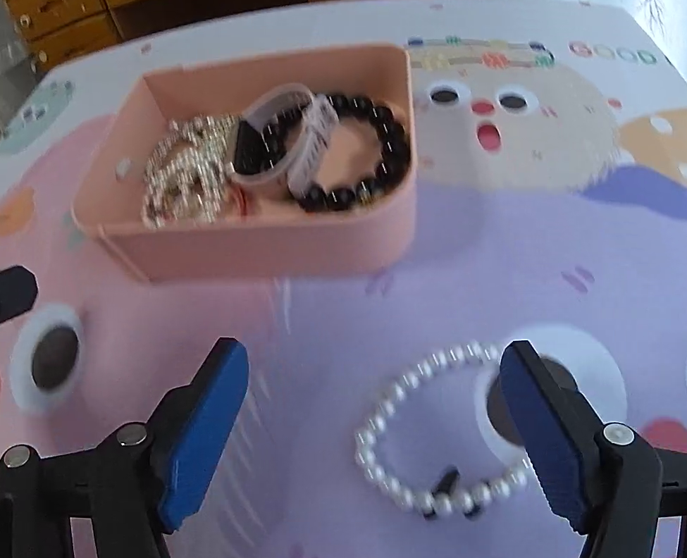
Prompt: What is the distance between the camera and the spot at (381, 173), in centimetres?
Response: Approx. 21.6 centimetres

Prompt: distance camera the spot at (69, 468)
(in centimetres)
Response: Approx. 7.0 centimetres

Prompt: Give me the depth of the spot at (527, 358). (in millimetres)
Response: Approx. 99 millimetres

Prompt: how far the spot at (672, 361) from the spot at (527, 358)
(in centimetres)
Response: Approx. 12.0 centimetres

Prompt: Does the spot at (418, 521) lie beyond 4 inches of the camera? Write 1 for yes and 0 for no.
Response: 1

